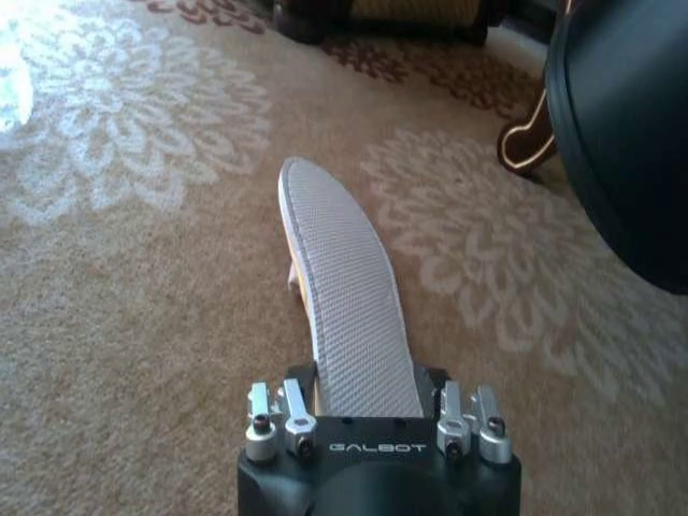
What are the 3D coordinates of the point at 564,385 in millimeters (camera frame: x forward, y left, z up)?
(313, -195, -83)

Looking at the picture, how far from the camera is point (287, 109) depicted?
0.53m

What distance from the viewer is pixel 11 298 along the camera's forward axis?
0.774 feet

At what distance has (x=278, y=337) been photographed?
0.27 metres

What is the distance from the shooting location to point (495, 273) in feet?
1.29

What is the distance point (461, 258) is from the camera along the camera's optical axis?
1.303 feet

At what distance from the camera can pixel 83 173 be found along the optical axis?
1.084 feet

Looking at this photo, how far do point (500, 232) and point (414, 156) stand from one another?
16.0cm

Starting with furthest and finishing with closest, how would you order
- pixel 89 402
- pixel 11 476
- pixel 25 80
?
pixel 25 80 > pixel 89 402 > pixel 11 476

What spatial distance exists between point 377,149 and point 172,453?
410mm

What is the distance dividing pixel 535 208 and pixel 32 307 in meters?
0.59

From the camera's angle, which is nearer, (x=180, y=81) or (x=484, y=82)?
(x=180, y=81)

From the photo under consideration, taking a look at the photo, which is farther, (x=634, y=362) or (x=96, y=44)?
(x=96, y=44)

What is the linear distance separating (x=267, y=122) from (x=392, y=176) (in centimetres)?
18.6

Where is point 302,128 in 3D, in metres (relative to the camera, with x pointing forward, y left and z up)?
(0.503, 0.067, 0.145)

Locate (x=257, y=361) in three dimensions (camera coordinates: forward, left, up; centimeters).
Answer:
(25.2, 6.6, -5.4)

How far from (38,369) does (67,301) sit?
0.04 metres

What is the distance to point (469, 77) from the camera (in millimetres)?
937

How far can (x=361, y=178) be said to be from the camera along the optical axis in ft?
1.49

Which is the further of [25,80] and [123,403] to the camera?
[25,80]

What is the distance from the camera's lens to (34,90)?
15.52 inches

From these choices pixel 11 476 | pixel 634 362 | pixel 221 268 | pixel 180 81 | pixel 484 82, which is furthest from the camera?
pixel 484 82

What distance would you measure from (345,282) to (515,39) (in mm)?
1640
